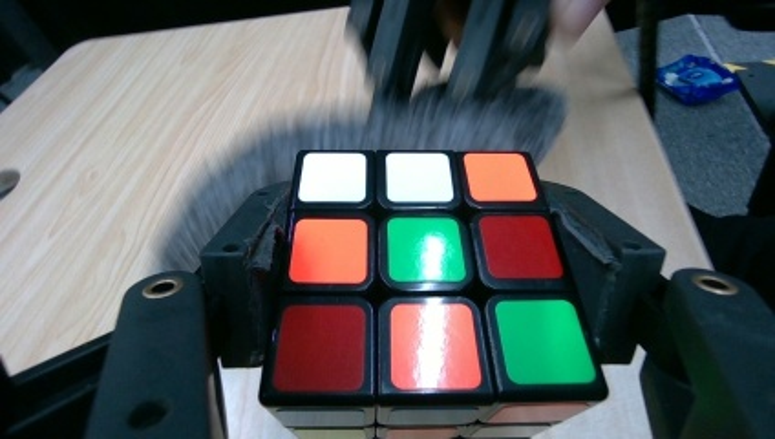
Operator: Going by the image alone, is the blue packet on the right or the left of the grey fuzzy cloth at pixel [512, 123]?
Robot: Right
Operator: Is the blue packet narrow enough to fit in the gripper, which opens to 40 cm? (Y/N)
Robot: Y
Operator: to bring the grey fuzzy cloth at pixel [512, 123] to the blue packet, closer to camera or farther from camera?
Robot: Farther
